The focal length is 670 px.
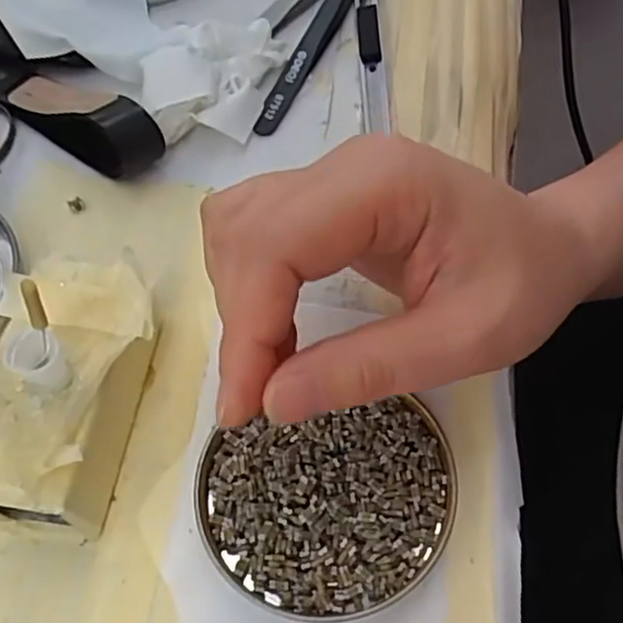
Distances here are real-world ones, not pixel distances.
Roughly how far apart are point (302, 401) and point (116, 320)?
0.077m

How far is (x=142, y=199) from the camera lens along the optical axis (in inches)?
10.96

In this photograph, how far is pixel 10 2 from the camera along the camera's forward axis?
1.008 feet

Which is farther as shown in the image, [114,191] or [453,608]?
[114,191]

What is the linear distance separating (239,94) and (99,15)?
0.082m

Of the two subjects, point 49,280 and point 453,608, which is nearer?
point 453,608

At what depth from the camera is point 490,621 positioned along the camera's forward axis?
19.4cm

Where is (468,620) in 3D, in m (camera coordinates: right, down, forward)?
(0.048, 0.094, 0.193)

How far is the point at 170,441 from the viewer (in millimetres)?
227

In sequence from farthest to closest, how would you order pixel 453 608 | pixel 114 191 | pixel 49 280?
1. pixel 114 191
2. pixel 49 280
3. pixel 453 608

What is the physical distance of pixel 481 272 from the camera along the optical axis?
0.573ft

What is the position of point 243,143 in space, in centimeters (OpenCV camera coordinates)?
(-2.6, -6.9, 28.5)

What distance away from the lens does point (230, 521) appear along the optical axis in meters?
0.207

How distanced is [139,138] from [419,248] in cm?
14.3

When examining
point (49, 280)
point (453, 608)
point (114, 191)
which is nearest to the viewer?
point (453, 608)

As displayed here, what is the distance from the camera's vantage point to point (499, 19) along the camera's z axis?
1.090 feet

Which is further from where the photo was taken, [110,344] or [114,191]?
[114,191]

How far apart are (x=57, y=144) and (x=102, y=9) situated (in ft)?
0.238

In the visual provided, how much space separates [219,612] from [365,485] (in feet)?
0.187

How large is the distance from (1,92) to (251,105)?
0.356ft

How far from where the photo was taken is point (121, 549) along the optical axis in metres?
0.209

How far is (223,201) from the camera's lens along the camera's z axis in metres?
0.192

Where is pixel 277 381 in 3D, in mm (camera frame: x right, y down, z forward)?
(-7, 17, 161)
